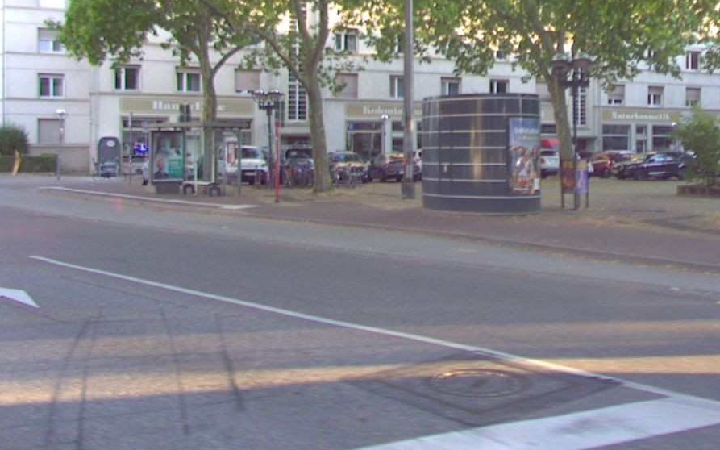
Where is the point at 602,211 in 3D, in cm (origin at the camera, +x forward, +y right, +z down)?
(1941, 604, -29)

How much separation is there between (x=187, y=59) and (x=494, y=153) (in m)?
27.5

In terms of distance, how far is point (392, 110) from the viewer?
182 ft

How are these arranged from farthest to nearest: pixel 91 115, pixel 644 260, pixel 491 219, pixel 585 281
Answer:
1. pixel 91 115
2. pixel 491 219
3. pixel 644 260
4. pixel 585 281

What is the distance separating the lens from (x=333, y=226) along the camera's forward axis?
19501mm

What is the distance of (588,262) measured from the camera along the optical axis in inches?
493

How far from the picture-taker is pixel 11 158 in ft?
165

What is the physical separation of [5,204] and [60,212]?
4.37 m

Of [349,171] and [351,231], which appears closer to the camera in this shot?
[351,231]

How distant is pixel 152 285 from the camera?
422 inches

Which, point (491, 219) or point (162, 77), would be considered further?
point (162, 77)

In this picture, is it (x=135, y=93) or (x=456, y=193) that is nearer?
(x=456, y=193)

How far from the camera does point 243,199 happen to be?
28024 mm

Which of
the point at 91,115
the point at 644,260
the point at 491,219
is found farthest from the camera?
the point at 91,115

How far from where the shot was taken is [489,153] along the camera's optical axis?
1792 centimetres

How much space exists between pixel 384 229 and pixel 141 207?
1164cm

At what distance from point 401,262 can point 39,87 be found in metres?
51.3

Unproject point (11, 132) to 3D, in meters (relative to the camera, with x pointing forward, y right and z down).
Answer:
(52.26, -20.81, -5.62)

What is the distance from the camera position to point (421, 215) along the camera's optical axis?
19.7m

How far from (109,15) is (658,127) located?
45532 millimetres

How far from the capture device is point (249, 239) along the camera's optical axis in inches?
680

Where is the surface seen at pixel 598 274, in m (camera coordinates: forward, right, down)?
(11.05, 3.36, 0.69)

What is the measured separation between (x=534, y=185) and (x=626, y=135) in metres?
46.8
